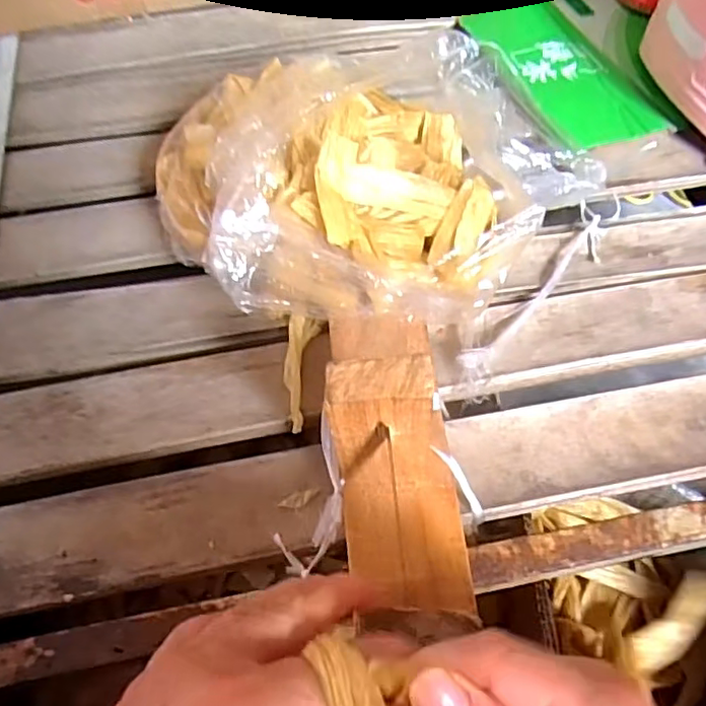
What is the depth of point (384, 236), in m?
0.346
